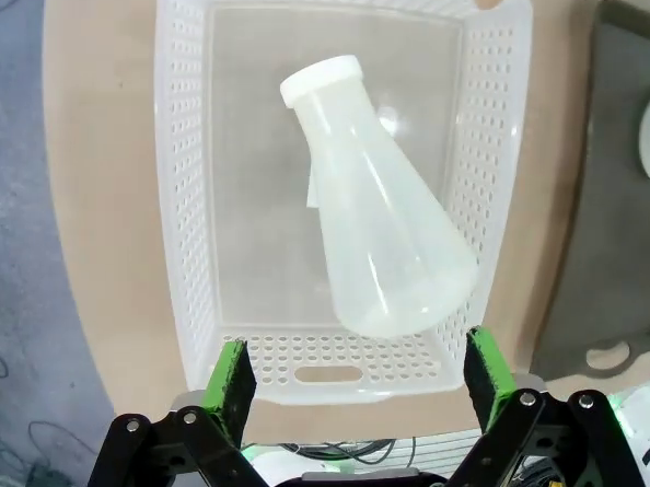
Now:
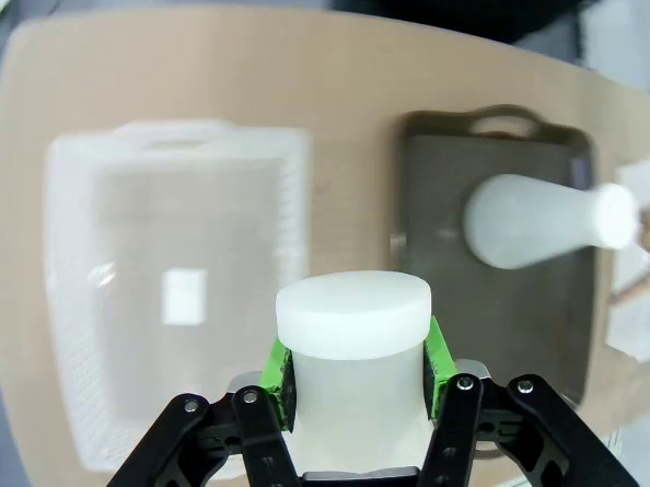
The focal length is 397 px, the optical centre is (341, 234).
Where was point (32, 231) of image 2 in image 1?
[115, 93]
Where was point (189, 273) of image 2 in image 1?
[341, 150]
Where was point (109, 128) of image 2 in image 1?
out of view
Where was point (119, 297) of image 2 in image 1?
[243, 175]
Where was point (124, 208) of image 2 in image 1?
[255, 59]
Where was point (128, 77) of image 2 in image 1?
out of view
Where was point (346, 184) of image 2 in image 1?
[535, 61]
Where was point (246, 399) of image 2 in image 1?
on the gripper
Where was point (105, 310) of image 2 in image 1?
[221, 192]
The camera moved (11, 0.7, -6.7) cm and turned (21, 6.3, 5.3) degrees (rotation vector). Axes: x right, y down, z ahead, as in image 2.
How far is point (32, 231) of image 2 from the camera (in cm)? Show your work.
Same point in image 1: (115, 93)
Lens distortion: too large to triangulate
Depth by eye ~ 31.1 cm
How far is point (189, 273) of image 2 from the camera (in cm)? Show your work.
Same point in image 1: (341, 150)
Lens distortion: too large to triangulate
Depth by eye ~ 35.2 cm
